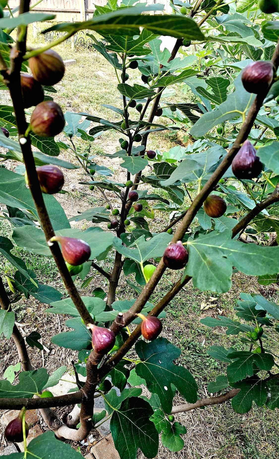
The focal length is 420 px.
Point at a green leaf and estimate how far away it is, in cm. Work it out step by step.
Pixel: (134, 23)
Endpoints: (43, 31), (199, 28)
Apparent size = √((199 − 43)² + (31 − 28)²) = 156 px
Physical size ≈ 15.7 cm
Depth = focal length × physical size ÷ apparent size = 420 × 15.7 ÷ 156 = 42.3 cm
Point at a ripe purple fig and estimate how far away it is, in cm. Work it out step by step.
Pixel: (72, 249)
Endpoints: (51, 237), (88, 258)
Apparent size = √((88 − 51)² + (258 − 237)²) = 43 px
Physical size ≈ 5.5 cm
Depth = focal length × physical size ÷ apparent size = 420 × 5.5 ÷ 43 = 53.7 cm
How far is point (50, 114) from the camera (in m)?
0.483
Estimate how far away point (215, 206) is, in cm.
70.7
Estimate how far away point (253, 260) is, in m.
0.624
